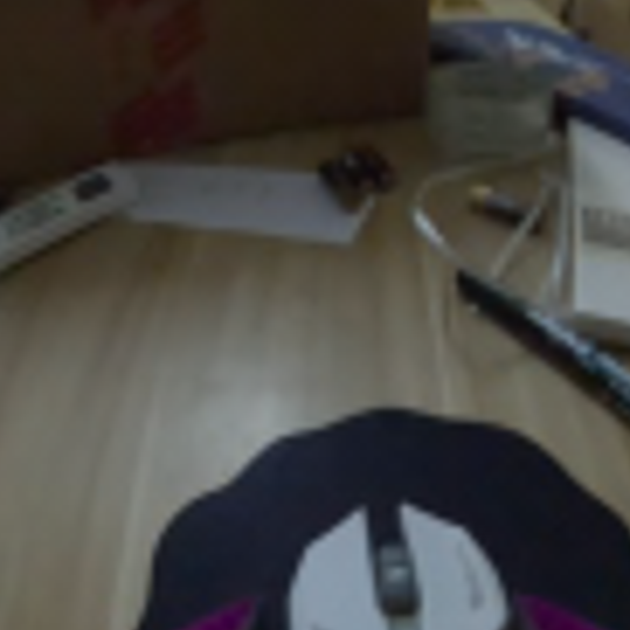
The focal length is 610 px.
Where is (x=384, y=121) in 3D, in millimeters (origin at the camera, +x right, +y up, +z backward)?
(53, 159, -475)

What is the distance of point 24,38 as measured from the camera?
0.386 meters

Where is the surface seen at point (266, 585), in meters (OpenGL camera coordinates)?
(-0.019, -0.095, -0.201)

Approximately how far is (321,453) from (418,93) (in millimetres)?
332

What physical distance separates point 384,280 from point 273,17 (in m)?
0.227

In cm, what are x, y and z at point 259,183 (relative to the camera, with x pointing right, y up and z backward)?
(-4.0, 9.2, -41.6)

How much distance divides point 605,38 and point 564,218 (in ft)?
6.508

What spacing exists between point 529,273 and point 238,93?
0.264 meters

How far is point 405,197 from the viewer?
0.385 m

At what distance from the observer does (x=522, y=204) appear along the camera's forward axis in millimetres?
357

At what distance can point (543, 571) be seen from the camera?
19.2 cm

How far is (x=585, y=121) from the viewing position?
42.3 centimetres

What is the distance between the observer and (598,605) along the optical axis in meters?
0.178

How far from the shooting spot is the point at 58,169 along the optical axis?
0.470m

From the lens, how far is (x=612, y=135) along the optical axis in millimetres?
406

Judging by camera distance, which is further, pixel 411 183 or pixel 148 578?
pixel 411 183

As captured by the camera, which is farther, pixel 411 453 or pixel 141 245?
pixel 141 245

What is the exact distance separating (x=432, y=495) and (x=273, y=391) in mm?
90

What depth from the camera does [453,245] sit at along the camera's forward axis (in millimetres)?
344

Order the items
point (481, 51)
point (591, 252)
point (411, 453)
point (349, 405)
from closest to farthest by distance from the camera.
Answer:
1. point (411, 453)
2. point (349, 405)
3. point (591, 252)
4. point (481, 51)

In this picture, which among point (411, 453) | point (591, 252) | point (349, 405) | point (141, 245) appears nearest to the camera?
point (411, 453)

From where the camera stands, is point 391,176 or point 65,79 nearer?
point 391,176

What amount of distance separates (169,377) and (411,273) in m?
0.139
